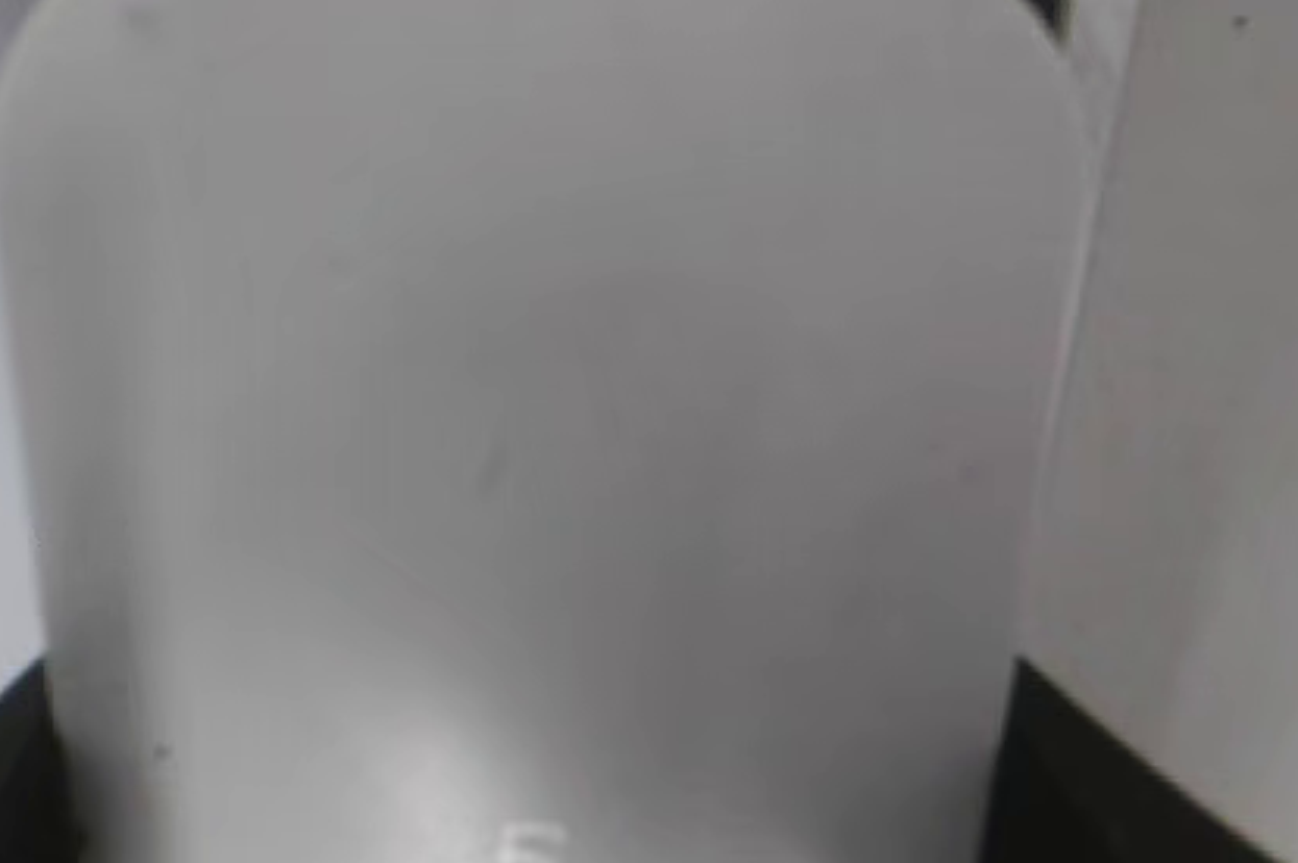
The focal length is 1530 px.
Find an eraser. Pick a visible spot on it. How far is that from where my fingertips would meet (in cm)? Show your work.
Where the fingertips would meet: pixel (520, 730), depth ≈ 12.1 cm
Eraser: pixel (530, 404), depth ≈ 9.0 cm
Ahead = object depth − fingertip depth = 9.0 − 12.1 = -3.1 cm
Right of the fingertips ≈ 0.1 cm
Down from the fingertips ≈ -2.6 cm
Total distance = √(ahead² + right² + down²) = √((-3.1)² + 0.1² + (-2.6)²) = 4.0 cm
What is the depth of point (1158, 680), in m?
0.164
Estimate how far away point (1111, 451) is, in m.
0.148
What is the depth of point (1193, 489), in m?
0.150
